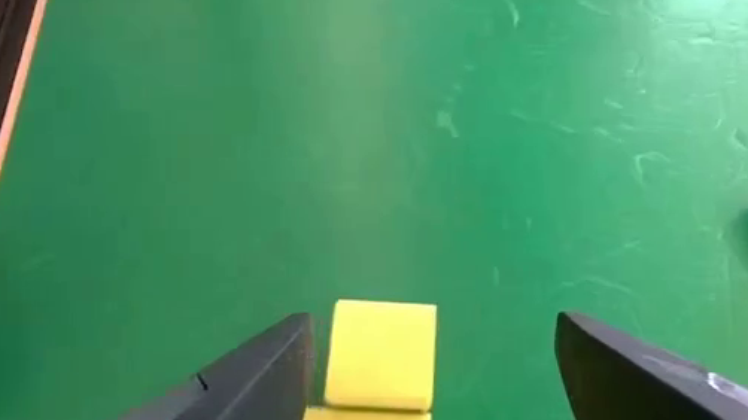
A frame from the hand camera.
<question>Which way is the yellow block at 382,331 from the fingertips, left or right, and how far? Give it in centimetres.</question>
<answer>left: 1.6</answer>
<question>What's the forward offset of the yellow block at 382,331 from the fingertips along the tool axis? Give it in centimetres.</question>
<answer>2.4</answer>
